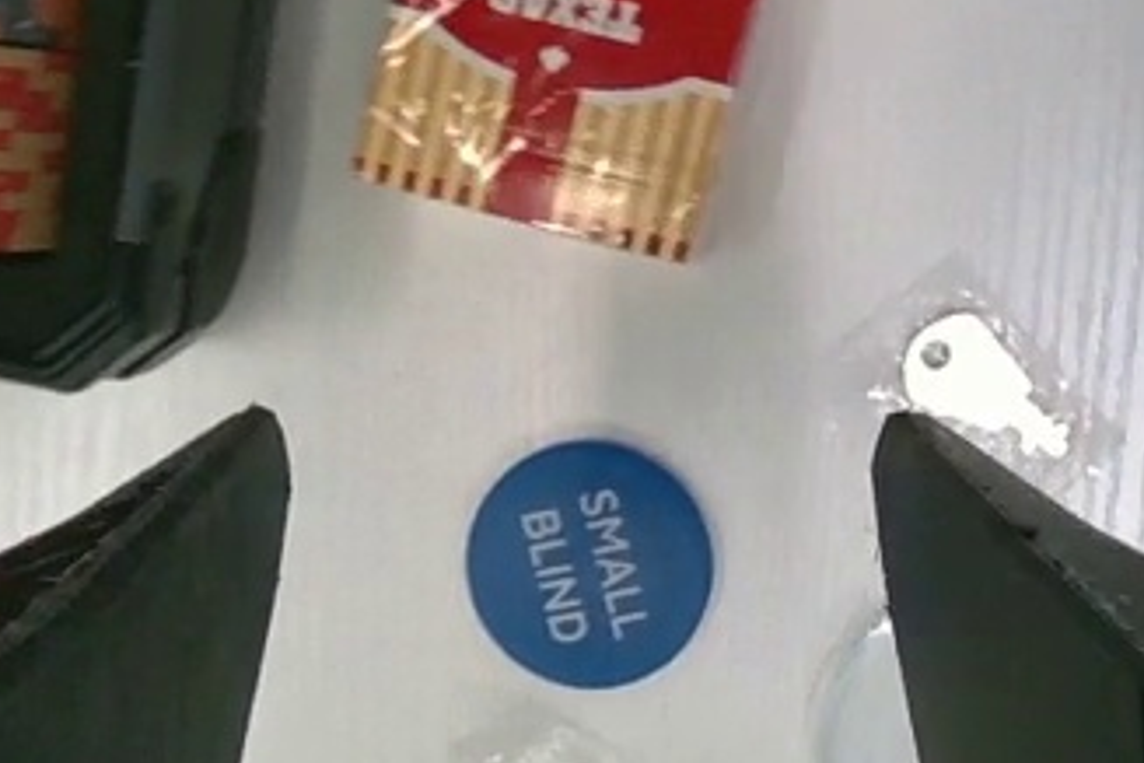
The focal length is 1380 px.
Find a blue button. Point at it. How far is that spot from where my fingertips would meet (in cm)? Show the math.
Where the fingertips would meet: at (580, 443), depth ~ 14.9 cm
Blue button: at (589, 544), depth ~ 26.9 cm
Ahead = object depth - fingertip depth = 26.9 - 14.9 = 12.0 cm
Right of the fingertips ~ -0.1 cm
Down from the fingertips ~ 3.6 cm
Total distance = sqrt(ahead**2 + right**2 + down**2) = sqrt(12.0**2 + (-0.1)**2 + 3.6**2) = 12.5 cm
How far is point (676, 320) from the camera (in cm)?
26.6
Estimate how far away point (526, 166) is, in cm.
24.9
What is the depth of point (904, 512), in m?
0.129
